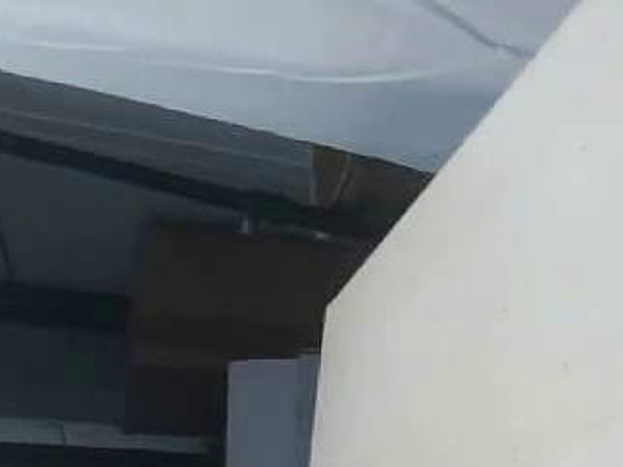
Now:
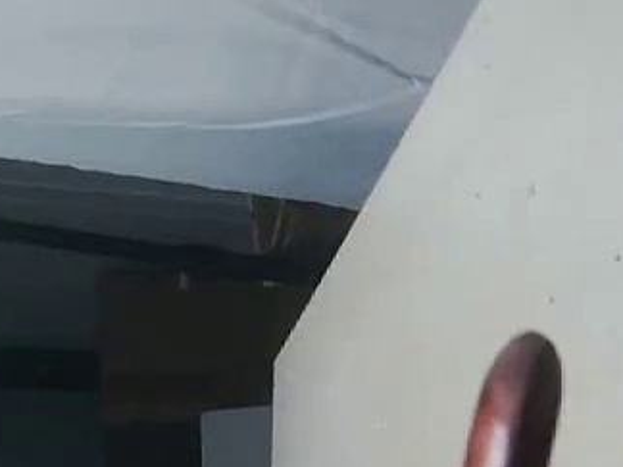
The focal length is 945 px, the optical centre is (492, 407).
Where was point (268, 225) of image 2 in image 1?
[330, 178]
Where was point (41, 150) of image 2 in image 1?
[136, 86]
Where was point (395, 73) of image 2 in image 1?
[479, 40]
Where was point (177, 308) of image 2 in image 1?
[213, 259]
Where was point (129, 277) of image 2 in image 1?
[169, 225]
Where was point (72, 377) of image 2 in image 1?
[98, 320]
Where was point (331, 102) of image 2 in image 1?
[416, 65]
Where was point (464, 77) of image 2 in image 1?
[577, 45]
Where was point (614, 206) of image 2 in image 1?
out of view
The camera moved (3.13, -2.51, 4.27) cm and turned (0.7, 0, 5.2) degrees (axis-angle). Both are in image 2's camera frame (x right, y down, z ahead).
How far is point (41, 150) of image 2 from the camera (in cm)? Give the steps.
Match in image 1: (136, 86)
Lens distortion: small
With the camera's turn undone = (136, 86) rotated by (-0.7, 0, -5.2) degrees = (110, 132)
Shift in x = 110 - 41 = 69 px
Pixels from centre = 110 - 492 = -382 px
Depth = (focal length × move right - pixels from centre × move ahead) / shift = (945 × 3.13 - (-382) × 4.27) / 69 = (2957.85 - (-1631.14)) / 69 = 4588.99 / 69 = 66.5 cm
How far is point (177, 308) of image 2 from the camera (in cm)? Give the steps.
Match in image 1: (213, 259)
Lens distortion: small
With the camera's turn undone = (213, 259) rotated by (-0.7, 0, -5.2) degrees = (202, 297)
Shift in x = 202 - 177 = 25 px
Pixels from centre = 202 - 492 = -290 px
Depth = (focal length × move right - pixels from centre × move ahead) / shift = (945 × 3.13 - (-290) × 4.27) / 25 = (2957.85 - (-1238.3)) / 25 = 4196.15 / 25 = 167.8 cm
